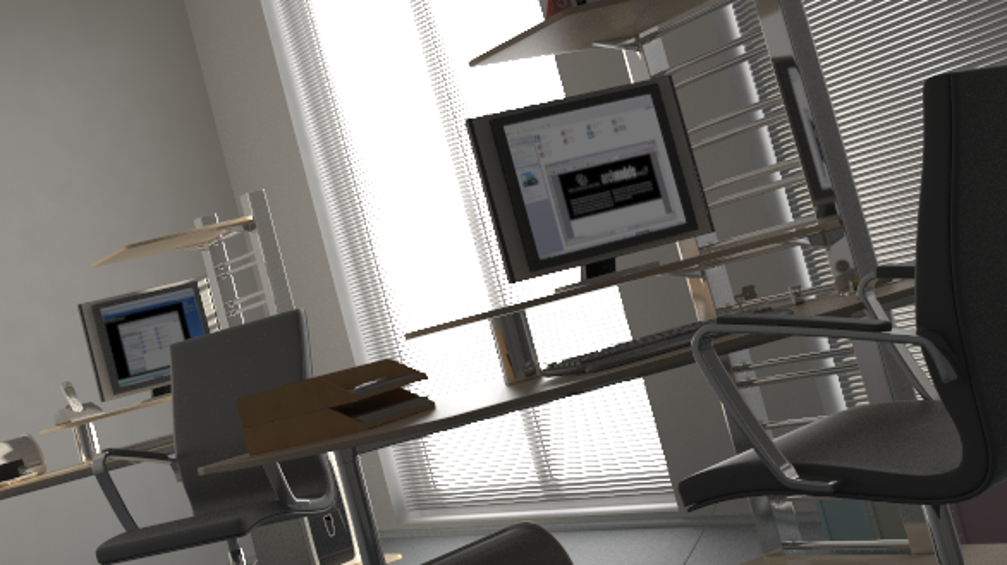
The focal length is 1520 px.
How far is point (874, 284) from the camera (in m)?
3.177
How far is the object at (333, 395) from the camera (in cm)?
301.7
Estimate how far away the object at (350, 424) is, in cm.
301.3
